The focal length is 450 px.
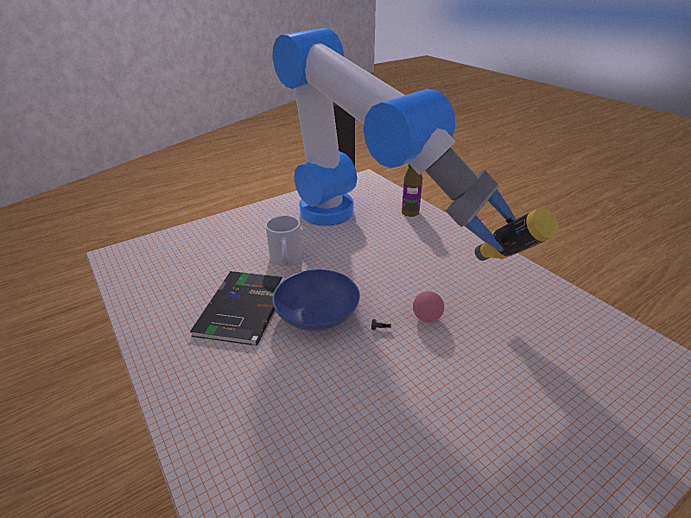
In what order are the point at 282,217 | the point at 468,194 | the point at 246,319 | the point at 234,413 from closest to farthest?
the point at 234,413
the point at 468,194
the point at 246,319
the point at 282,217

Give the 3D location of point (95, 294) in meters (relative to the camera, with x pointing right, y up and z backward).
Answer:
(-1.183, -0.170, -2.109)

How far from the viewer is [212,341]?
785mm

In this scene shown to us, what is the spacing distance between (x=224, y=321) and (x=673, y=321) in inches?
78.08

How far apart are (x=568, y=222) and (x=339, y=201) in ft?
6.57

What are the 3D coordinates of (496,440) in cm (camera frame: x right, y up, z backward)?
(21.1, -25.4, -62.3)

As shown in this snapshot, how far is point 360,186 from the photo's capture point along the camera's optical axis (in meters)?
1.28

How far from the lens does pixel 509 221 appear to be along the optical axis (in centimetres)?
78.5

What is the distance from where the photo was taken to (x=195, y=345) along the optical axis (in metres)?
0.78

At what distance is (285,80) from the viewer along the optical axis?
96.9cm

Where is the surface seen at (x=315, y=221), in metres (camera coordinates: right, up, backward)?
(-0.073, 0.092, -1.097)

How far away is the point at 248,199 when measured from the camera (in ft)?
9.45

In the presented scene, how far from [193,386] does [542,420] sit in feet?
1.74

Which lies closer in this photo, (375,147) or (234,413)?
(234,413)

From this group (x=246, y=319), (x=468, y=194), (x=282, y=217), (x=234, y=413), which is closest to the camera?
(x=234, y=413)

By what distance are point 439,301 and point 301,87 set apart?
54.7 centimetres

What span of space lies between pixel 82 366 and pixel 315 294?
4.440 feet

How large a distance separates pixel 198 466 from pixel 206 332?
0.24 m

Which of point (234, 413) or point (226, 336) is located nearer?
point (234, 413)

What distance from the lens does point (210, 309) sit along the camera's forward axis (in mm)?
835

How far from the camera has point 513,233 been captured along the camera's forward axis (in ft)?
2.41

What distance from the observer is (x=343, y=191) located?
109.2cm
